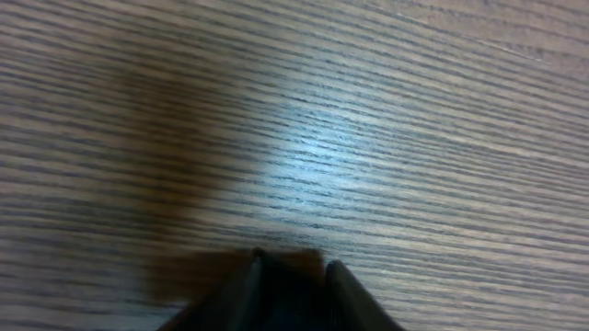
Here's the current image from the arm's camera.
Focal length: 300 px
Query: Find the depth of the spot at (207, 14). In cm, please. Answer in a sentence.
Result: The spot at (207, 14) appears at a camera distance of 9.2 cm.
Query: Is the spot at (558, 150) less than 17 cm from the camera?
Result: yes
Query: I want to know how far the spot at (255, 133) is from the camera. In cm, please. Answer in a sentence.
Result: The spot at (255, 133) has a depth from the camera of 9.7 cm.
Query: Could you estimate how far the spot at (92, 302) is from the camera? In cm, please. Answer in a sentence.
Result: The distance from the camera to the spot at (92, 302) is 9.1 cm.
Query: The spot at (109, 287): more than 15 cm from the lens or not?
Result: no
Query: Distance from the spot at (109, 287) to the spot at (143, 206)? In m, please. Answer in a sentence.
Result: Measured point to point, the spot at (143, 206) and the spot at (109, 287) are 0.027 m apart.
